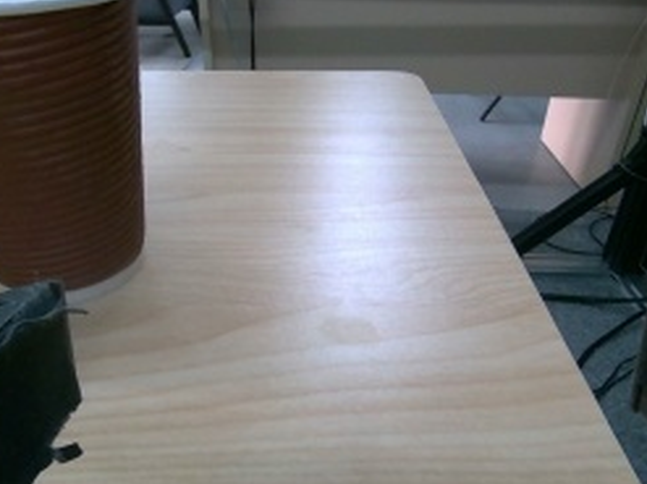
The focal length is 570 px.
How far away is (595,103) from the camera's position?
1.77 meters

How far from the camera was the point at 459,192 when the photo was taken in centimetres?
30.9

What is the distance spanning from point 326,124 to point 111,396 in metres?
0.27

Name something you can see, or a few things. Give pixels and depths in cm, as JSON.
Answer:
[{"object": "single cup", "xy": [14, 121], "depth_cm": 16.9}]

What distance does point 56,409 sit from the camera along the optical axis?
0.08 metres

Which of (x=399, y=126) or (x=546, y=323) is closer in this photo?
(x=546, y=323)

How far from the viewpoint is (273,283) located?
0.23m

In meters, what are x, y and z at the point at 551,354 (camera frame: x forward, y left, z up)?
(0.200, -0.080, -0.039)

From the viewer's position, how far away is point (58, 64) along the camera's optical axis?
167mm

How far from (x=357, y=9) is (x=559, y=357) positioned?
1437 mm

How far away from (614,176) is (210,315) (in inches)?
52.35

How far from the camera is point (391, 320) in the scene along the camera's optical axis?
21.3cm

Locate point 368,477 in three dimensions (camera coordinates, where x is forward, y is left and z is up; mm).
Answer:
(154, -12, -65)

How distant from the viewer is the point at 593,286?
136.4 centimetres

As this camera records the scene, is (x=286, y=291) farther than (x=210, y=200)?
No

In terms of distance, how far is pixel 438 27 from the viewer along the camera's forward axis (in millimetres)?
1509

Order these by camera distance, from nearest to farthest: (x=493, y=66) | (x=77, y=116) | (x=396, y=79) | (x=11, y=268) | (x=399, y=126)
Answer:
(x=77, y=116) < (x=11, y=268) < (x=399, y=126) < (x=396, y=79) < (x=493, y=66)

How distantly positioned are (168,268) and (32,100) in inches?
3.60
